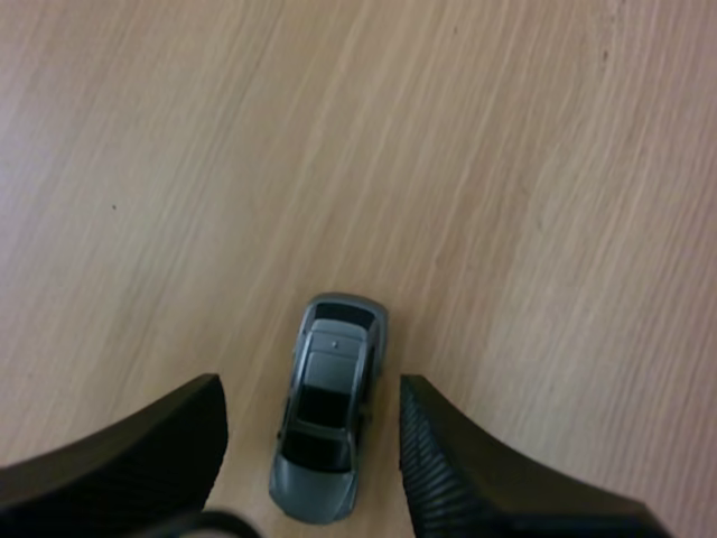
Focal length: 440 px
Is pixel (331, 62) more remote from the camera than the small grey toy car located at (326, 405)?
Yes.
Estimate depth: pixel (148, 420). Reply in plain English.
Pixel (148, 420) lies at roughly 0.090 metres from the camera.
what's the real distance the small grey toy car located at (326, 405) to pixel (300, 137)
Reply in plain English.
The small grey toy car located at (326, 405) and pixel (300, 137) are 0.090 metres apart.
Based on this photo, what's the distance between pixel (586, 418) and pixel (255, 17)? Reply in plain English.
As the crow flies, pixel (586, 418) to pixel (255, 17) is 0.179 metres.
